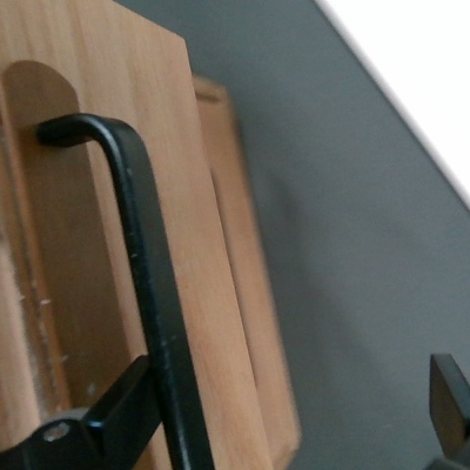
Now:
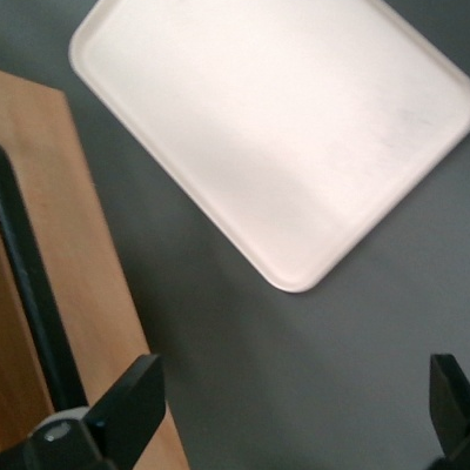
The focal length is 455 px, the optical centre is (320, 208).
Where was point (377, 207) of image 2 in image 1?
out of view
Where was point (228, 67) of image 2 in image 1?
out of view
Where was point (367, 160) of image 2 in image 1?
out of view
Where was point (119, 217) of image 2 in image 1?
[318, 158]
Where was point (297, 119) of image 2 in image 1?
out of view
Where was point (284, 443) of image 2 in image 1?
out of view
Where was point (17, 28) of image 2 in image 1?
out of view
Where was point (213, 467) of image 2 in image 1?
out of view
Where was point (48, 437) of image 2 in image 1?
on the gripper
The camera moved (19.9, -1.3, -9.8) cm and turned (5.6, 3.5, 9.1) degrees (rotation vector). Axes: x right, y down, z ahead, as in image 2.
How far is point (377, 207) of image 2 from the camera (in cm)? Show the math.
Same point in image 1: out of view, so can't triangulate
Estimated depth ≈ 44.7 cm
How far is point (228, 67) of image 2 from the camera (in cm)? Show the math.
Same point in image 1: out of view, so can't triangulate
Estimated depth ≈ 48.1 cm
